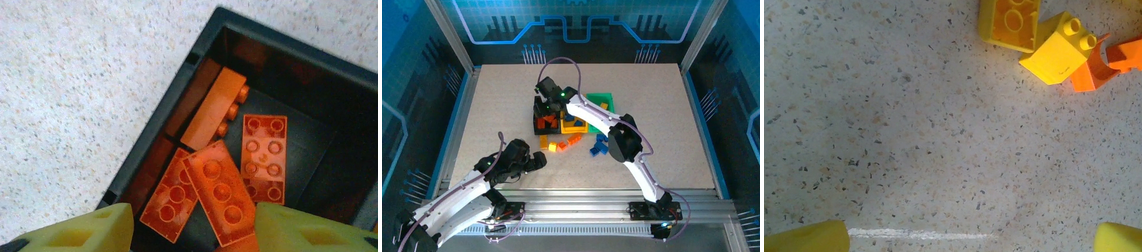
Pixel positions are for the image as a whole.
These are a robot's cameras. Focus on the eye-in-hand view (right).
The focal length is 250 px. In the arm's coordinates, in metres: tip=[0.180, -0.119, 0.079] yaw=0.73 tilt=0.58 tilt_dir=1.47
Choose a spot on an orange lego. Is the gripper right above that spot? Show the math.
Orange lego: at (1140, 50)
Going straight down, the gripper lands at: (922, 188)
Gap right in the image ≈ 0.159 m
Gap up in the image ≈ 0.094 m
Image right, in the arm's axes = (cos(yaw), sin(yaw)) = (cos(0.73), sin(0.73)) = (0.745, 0.667)
Image up, in the arm's axes = (-sin(yaw), cos(yaw)) = (-0.667, 0.745)
Move = gap right · image right + gap up · image up = 0.159 · (0.745, 0.667) + 0.094 · (-0.667, 0.745) = (0.056, 0.176) m
Goal = tip + move = (0.180, -0.119) + (0.056, 0.176) = (0.236, 0.057) m
Length of the move = √(0.056² + 0.176²) = 0.185 m
Lined up (within 0.02 m)? 0.185 ≥ 0.02, so no
